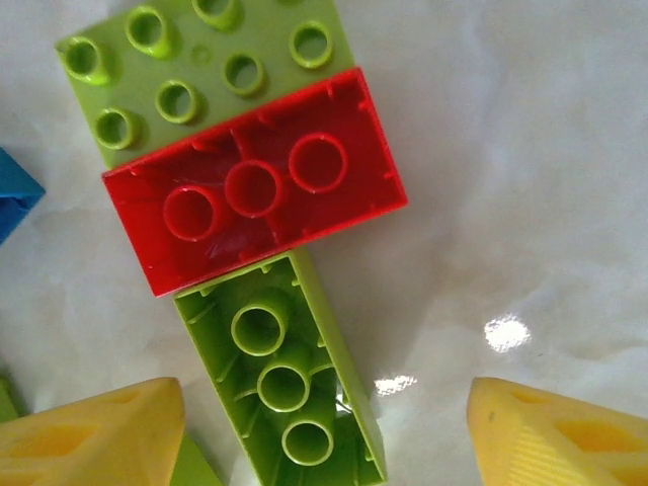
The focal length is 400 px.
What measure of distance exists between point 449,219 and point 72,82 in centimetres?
9.9

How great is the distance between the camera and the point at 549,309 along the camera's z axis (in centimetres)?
11.3

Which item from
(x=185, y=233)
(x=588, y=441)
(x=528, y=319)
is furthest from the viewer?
(x=528, y=319)

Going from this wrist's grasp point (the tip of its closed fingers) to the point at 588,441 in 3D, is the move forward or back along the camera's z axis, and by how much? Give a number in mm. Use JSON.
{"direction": "back", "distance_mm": 21}

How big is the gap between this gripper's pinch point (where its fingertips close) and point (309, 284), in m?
0.03

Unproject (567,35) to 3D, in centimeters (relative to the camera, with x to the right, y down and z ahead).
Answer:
(6.2, -5.4, 10.1)

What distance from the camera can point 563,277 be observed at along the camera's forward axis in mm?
111

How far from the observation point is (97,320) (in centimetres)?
12.2

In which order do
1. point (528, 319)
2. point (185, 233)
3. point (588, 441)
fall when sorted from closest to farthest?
1. point (588, 441)
2. point (185, 233)
3. point (528, 319)

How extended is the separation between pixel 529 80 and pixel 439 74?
2.3cm

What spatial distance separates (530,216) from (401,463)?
8.4 centimetres

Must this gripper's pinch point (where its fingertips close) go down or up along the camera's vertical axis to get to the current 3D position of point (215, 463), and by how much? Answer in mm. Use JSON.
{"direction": "down", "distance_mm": 34}

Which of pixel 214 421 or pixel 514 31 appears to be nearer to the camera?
pixel 514 31

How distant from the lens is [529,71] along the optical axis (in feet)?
0.34

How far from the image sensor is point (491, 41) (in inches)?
4.03

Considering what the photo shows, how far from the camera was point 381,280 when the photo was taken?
11.4cm

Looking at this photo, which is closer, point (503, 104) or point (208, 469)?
point (503, 104)

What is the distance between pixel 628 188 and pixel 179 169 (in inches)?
4.59

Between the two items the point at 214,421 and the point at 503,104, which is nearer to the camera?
the point at 503,104

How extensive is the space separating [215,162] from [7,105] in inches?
2.79

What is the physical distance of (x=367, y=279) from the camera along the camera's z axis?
0.12 meters

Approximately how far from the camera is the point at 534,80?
103 mm

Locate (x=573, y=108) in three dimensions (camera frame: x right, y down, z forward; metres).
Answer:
(0.066, -0.036, 0.104)

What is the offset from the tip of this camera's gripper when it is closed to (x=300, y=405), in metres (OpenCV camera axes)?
(-0.007, 0.004, 0.006)

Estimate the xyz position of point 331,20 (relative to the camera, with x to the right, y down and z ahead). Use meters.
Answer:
(0.002, -0.049, 0.085)

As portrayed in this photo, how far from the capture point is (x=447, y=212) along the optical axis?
0.11m
